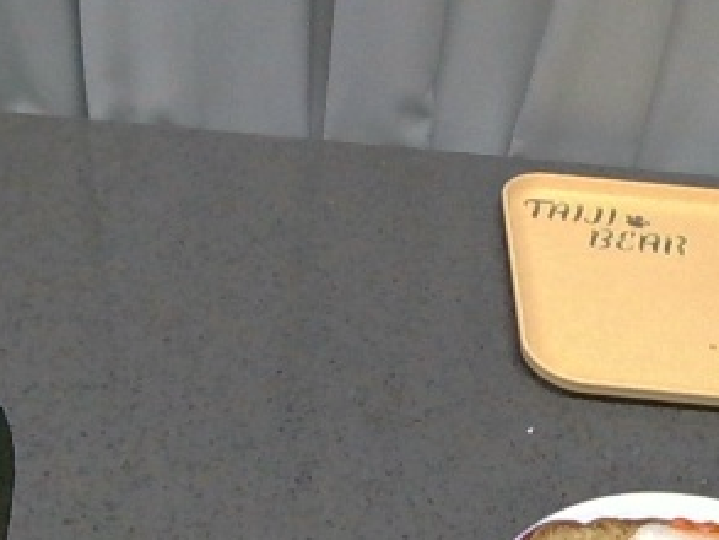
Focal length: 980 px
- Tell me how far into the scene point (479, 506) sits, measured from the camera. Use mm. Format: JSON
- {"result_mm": 465}
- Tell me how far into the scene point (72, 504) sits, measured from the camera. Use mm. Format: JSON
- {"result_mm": 445}
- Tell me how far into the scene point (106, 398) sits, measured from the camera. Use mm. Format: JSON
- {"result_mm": 507}
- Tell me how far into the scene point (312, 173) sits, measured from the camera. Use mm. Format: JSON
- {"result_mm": 724}
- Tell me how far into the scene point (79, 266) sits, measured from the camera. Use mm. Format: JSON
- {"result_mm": 605}
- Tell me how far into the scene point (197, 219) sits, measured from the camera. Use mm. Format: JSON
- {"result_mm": 659}
